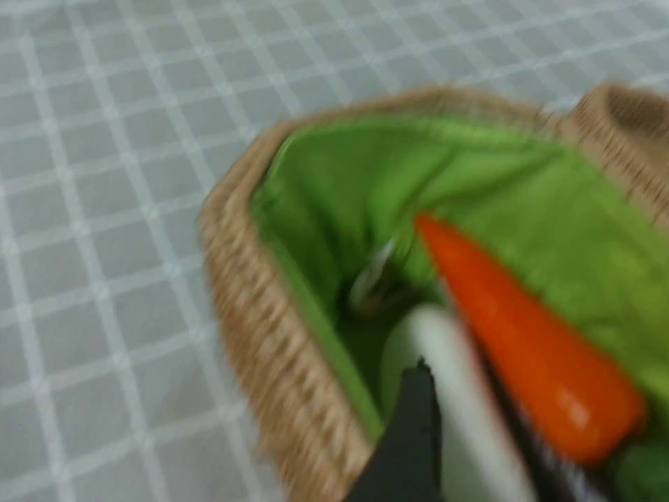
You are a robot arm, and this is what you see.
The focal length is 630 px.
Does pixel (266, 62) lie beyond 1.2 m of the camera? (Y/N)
N

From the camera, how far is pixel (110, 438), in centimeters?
33.0

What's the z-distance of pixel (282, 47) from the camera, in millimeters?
564

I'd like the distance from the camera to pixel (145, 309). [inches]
15.0

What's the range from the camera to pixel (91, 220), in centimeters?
42.5

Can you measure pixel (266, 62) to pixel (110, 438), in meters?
0.342

